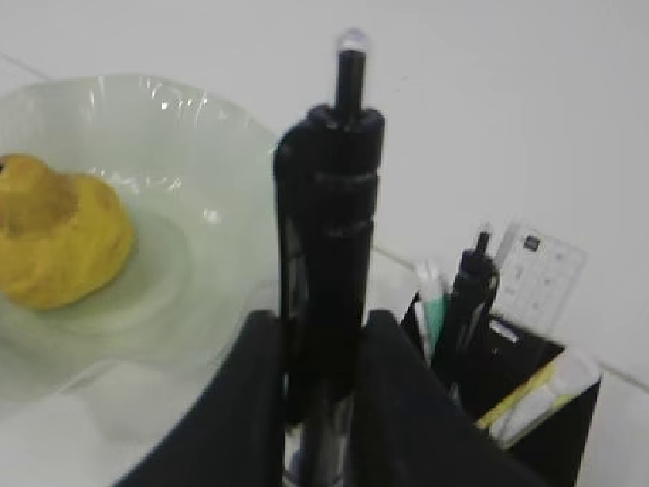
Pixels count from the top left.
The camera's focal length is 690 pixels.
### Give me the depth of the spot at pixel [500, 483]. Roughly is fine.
3 in

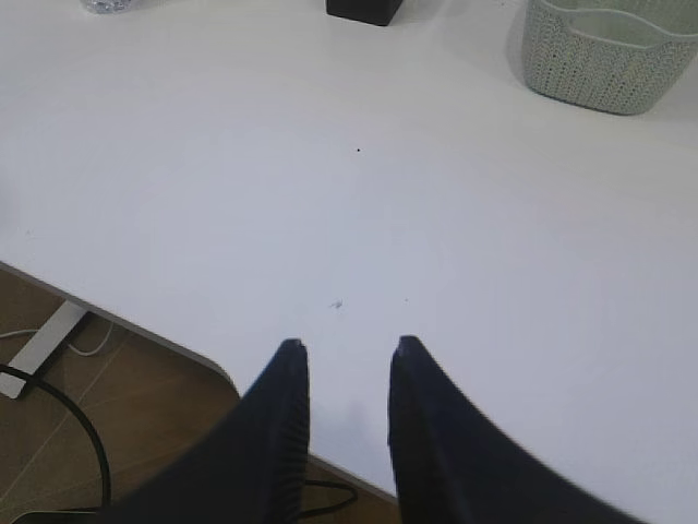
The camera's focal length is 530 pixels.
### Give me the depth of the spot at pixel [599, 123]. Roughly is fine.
20 in

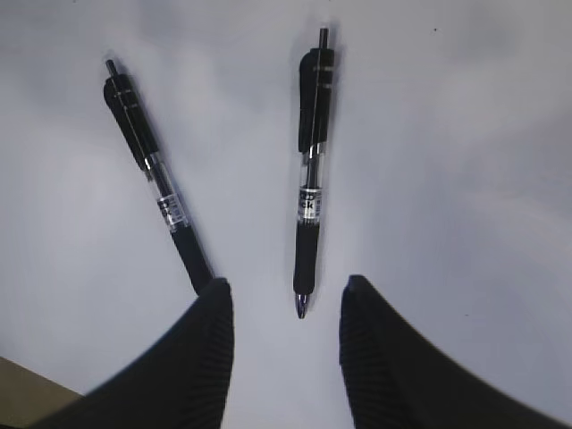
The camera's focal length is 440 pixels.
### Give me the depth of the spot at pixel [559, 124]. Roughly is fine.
8 in

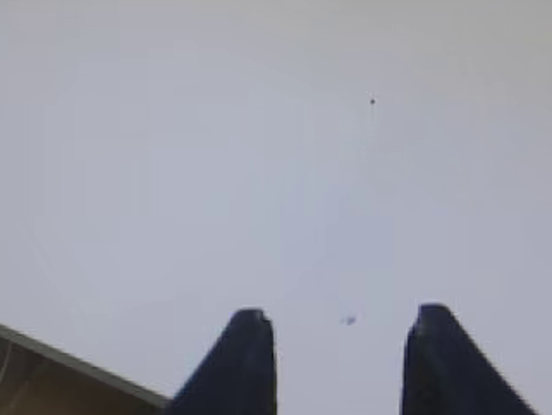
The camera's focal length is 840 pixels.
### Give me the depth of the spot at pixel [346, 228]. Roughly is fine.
18 in

